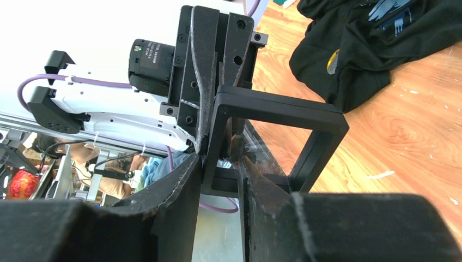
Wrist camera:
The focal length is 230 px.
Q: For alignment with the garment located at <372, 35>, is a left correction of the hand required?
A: no
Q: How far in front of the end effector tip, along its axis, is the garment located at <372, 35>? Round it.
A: about 22 centimetres
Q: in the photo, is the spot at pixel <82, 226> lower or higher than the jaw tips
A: lower
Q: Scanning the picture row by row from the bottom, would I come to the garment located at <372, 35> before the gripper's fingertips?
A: no
